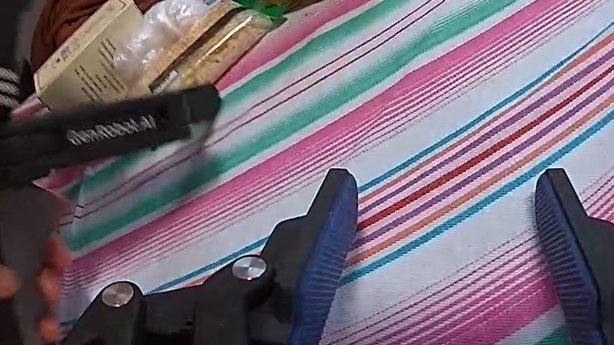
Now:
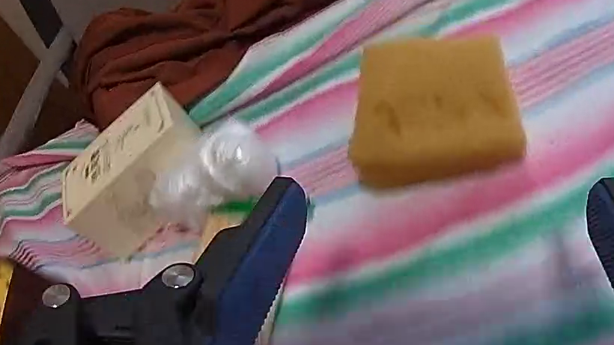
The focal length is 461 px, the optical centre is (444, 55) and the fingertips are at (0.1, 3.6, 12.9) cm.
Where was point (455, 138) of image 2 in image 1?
out of view
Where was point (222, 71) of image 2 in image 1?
out of view
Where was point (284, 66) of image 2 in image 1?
out of view
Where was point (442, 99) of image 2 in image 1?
out of view
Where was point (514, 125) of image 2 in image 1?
out of view
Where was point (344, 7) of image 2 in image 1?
out of view
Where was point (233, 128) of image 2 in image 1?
out of view
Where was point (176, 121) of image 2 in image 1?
[133, 8]
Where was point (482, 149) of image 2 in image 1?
out of view
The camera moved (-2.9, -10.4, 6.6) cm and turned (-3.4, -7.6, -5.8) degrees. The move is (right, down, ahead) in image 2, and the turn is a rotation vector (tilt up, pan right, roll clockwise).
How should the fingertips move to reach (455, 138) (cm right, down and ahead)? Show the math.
In image 1: out of view, so can't triangulate
Depth ≈ 17.4 cm
Right of the camera = (x - centre x) * depth / focal length = (455 - 444) * 17.4 / 461 = 0.4 cm
Down from the camera = (y - centre y) * depth / focal length = (138 - 55) * 17.4 / 461 = 3.1 cm
Offset = (right, down, depth) - fingertips = (0.4, 3.1, 17.4) - (0.1, 3.6, 12.9) = (0.3, -0.5, 4.5) cm
Between the fingers? no
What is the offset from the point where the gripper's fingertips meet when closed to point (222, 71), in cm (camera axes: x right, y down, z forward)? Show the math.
In image 1: out of view, so can't triangulate
Depth ≈ 28.6 cm
Right of the camera ≈ -15.1 cm
Down from the camera ≈ 1.1 cm
Offset = (right, down, depth) - fingertips = (-15.1, 1.1, 28.6) - (0.1, 3.6, 12.9) = (-15.2, -2.5, 15.7) cm
Between the fingers? no
